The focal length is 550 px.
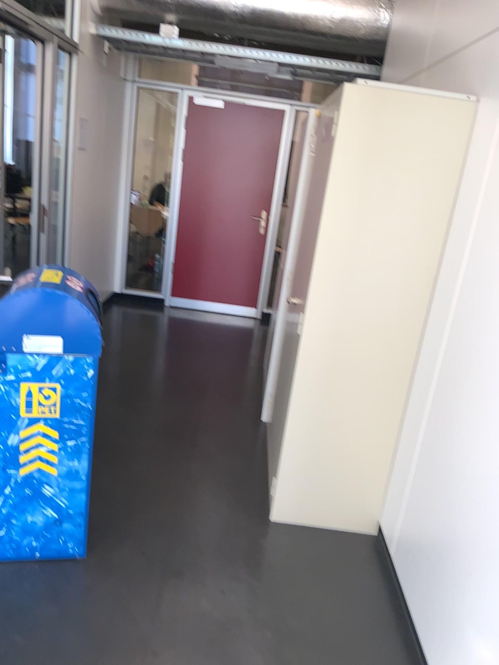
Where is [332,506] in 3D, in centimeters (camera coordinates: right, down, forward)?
(38, 82, 258)

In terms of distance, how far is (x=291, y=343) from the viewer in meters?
2.53

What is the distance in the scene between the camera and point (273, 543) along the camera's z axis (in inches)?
95.5

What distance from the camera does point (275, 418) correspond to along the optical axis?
308 cm

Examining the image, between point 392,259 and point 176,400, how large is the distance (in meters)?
1.97

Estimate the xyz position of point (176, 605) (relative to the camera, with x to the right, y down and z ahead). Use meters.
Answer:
(-0.27, 1.00, 2.02)

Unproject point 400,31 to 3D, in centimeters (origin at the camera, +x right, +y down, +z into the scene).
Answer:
(90, -181, 334)

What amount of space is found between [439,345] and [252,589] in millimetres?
1183

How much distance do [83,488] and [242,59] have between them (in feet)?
11.1

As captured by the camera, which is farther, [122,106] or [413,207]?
[122,106]

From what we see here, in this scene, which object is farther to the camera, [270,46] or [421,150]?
[270,46]

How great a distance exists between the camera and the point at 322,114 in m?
2.38

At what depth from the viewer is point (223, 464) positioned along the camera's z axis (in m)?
2.98

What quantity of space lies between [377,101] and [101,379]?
260 centimetres

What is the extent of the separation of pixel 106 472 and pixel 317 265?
1483 mm

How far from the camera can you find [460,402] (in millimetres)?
1822

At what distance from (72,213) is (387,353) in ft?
9.52

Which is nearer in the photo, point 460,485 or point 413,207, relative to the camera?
point 460,485

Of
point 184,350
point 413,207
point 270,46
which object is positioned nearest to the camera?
point 413,207

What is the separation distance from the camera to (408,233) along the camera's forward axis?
7.24 feet

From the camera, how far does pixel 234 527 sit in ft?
8.17

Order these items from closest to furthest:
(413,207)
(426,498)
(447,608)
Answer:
(447,608)
(426,498)
(413,207)

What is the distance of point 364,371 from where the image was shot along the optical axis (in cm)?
238
